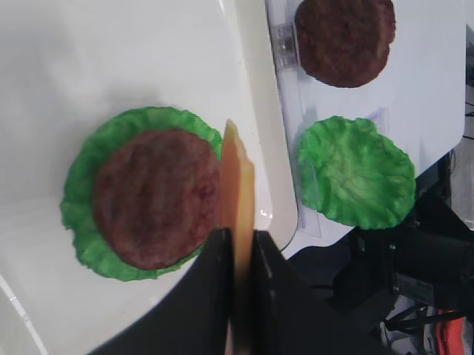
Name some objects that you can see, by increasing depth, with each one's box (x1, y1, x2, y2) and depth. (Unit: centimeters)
white tray: [0, 0, 297, 355]; 21.9 cm
brown toy patty: [93, 129, 219, 270]; 22.2 cm
green toy lettuce: [61, 107, 222, 281]; 22.3 cm
brown toy patty: [295, 0, 395, 87]; 30.0 cm
green toy lettuce: [298, 116, 415, 229]; 35.1 cm
white tray: [266, 0, 465, 257]; 52.4 cm

